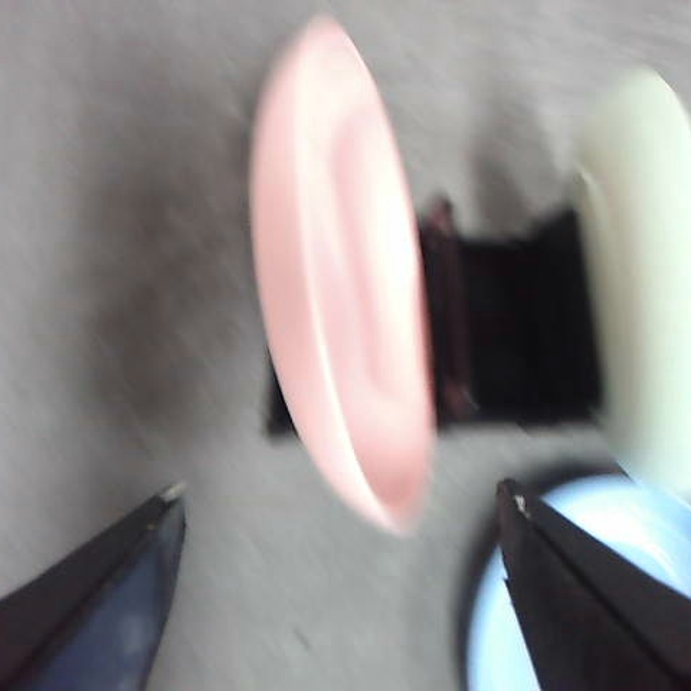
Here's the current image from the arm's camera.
<question>Is the green plate at [655, 275] inside 11cm of the manipulator's finger tips?</question>
<answer>No.</answer>
<question>Which way is the blue plate at [680, 550] from the gripper, left or right?</question>
<answer>Right.</answer>
<question>How far must you still advance to be level with the blue plate at [680, 550]?</question>
<answer>22.1cm.</answer>
